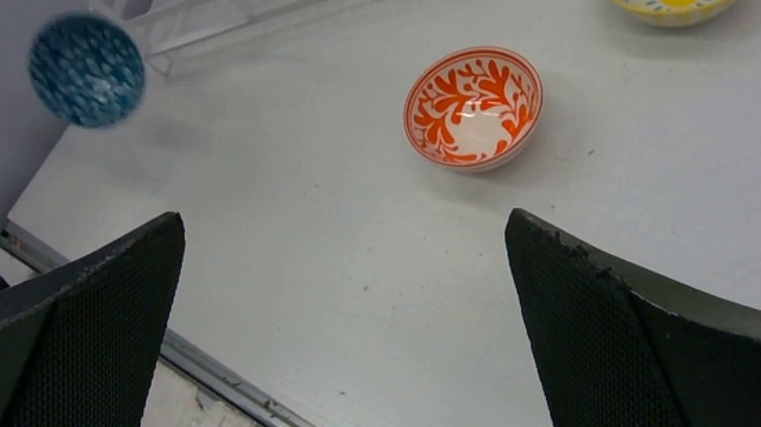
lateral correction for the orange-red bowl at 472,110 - Right.
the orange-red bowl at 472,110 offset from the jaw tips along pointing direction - 24.7cm.
